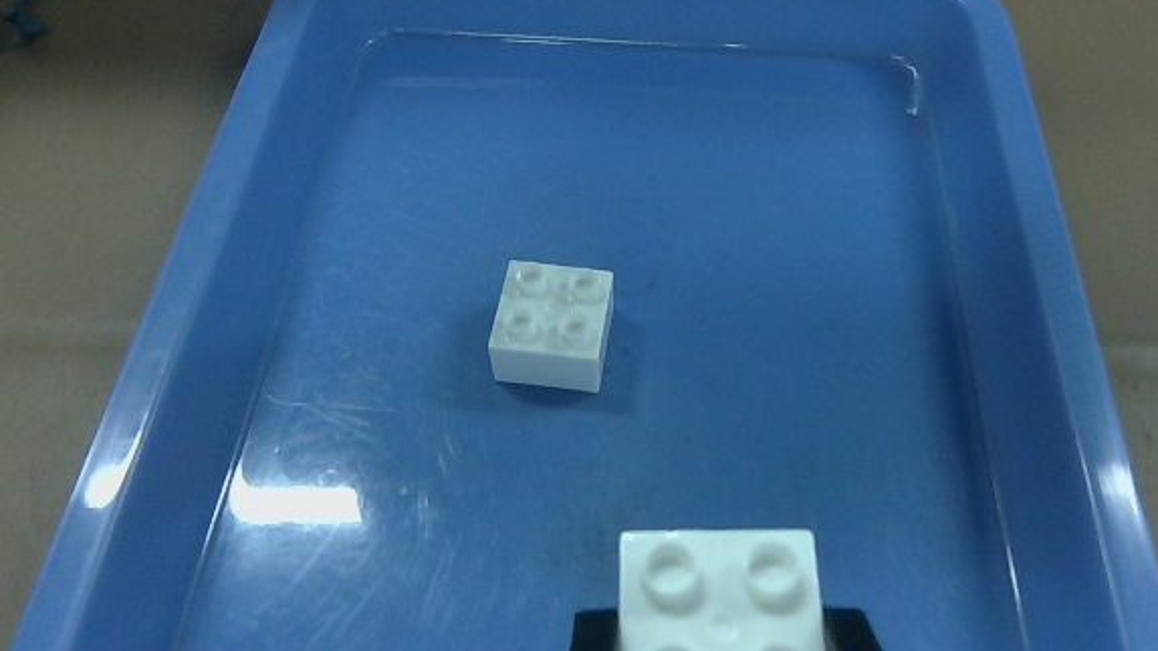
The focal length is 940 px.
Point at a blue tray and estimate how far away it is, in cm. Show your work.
Pixel: (333, 543)
Edges: (120, 383), (1093, 334)
Apparent size = √((1093 - 120)² + (383 - 334)²) = 974 px
Real size ≈ 26.5 cm
Distance = focal length × real size / apparent size = 940 × 26.5 / 974 = 25.6 cm
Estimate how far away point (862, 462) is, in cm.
27.3
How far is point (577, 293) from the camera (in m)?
0.28
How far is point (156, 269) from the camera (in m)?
0.30
